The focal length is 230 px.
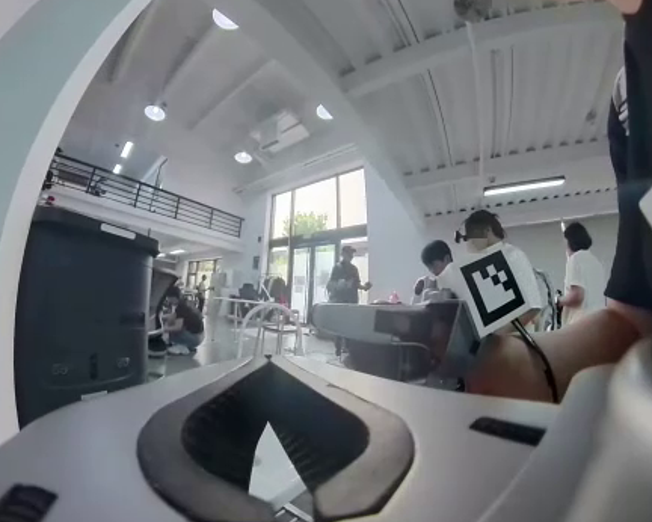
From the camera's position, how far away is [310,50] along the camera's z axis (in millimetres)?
1162

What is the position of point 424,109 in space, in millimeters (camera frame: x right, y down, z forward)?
(1021, -1405, 1940)

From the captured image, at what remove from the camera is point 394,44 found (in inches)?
50.54

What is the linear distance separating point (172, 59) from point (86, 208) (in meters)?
3.769

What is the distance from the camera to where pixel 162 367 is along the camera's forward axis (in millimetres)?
1784

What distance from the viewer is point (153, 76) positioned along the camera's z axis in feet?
9.670

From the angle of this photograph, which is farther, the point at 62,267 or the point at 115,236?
the point at 115,236

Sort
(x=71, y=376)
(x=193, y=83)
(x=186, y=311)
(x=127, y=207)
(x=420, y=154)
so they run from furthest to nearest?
(x=127, y=207)
(x=193, y=83)
(x=420, y=154)
(x=186, y=311)
(x=71, y=376)

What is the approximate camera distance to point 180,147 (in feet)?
16.529

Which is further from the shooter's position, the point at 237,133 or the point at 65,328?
the point at 237,133

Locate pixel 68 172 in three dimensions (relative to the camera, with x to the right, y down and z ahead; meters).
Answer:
(-5.570, -1.930, 2.754)

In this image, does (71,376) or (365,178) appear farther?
(365,178)

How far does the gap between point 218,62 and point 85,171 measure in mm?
3944

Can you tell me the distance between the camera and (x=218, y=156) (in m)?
5.821

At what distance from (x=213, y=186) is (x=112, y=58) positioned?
4303 mm

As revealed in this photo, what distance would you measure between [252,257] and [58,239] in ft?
20.017

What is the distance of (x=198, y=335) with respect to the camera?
8.086 ft

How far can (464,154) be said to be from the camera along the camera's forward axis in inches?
103.55

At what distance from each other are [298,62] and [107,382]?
1.973 meters

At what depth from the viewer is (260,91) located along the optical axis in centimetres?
383.0

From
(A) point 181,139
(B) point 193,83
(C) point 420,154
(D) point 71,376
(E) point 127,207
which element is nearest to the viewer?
(D) point 71,376

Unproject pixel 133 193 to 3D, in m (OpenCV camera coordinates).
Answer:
(-4.712, -1.659, 4.189)

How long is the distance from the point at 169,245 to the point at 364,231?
536.5 centimetres
